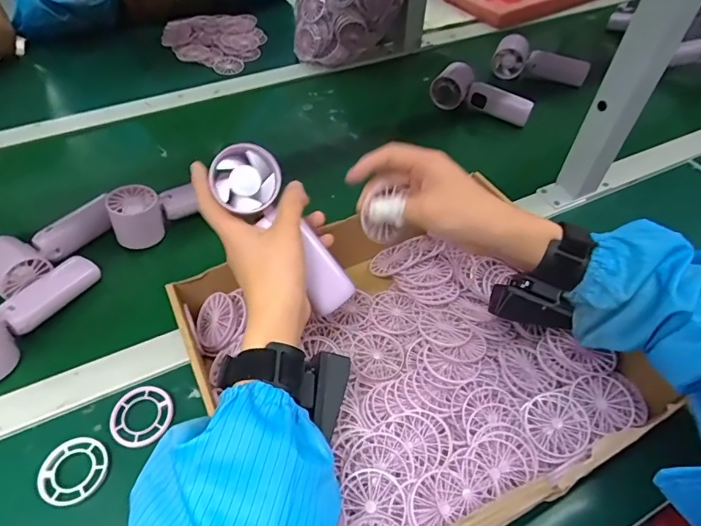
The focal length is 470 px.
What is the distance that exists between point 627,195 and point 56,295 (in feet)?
2.34

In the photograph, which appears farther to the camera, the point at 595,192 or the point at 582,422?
the point at 595,192

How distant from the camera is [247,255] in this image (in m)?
0.36

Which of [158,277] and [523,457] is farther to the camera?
[158,277]

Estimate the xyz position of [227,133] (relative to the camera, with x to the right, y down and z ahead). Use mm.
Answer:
(-244, -256, 928)

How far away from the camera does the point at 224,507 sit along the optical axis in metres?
0.24

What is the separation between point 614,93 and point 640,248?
0.855 feet

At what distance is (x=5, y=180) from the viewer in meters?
1.01

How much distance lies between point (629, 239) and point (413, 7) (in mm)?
618

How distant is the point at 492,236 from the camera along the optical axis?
37.4cm

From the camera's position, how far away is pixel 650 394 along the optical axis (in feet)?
1.36

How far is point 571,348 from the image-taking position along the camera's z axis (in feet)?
1.38

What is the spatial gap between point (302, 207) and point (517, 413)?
0.815 feet

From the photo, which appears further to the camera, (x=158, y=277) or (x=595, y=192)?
(x=595, y=192)

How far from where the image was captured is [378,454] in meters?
0.36

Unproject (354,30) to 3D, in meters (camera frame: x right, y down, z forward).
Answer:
(0.007, -0.386, 0.779)

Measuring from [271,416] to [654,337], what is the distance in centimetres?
28.3

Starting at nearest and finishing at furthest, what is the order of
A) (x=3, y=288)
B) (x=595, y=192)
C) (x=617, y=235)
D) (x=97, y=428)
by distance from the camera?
1. (x=617, y=235)
2. (x=97, y=428)
3. (x=3, y=288)
4. (x=595, y=192)

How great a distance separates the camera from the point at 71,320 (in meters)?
0.51

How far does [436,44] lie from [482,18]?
13.8 cm

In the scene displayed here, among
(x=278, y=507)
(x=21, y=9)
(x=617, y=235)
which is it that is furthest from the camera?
(x=21, y=9)

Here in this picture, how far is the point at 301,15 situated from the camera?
79.6cm

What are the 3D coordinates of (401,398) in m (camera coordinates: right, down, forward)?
(0.044, 0.117, 0.405)
